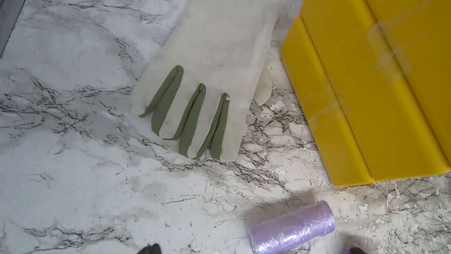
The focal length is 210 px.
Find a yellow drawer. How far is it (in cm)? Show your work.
Position in the image: (335, 141)
Edges: (287, 33), (353, 184)
Size in the image = √((353 − 287)² + (184 − 33)²) = 165 px
Physical size ≈ 19.7 cm
Depth = focal length × physical size ÷ size in the image = 210 × 19.7 ÷ 165 = 25.1 cm
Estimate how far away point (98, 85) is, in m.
0.26
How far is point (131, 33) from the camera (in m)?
0.29
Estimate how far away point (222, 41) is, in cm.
31.0
